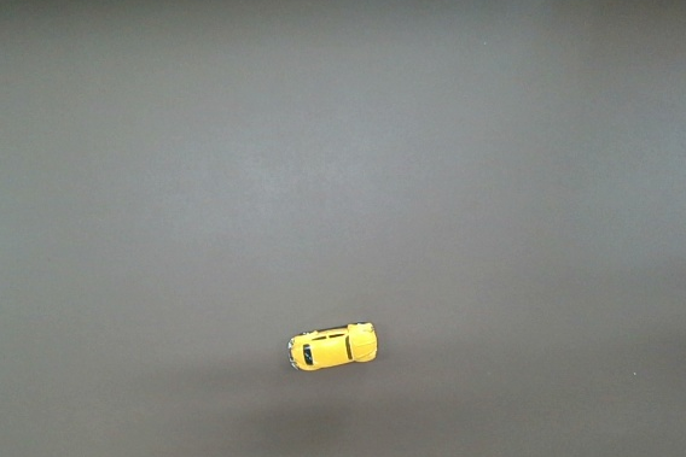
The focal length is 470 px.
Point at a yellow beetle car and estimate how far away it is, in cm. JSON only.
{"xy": [330, 346], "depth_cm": 56.3}
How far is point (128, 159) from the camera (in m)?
0.570
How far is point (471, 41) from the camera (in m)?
0.565
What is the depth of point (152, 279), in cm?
58.4
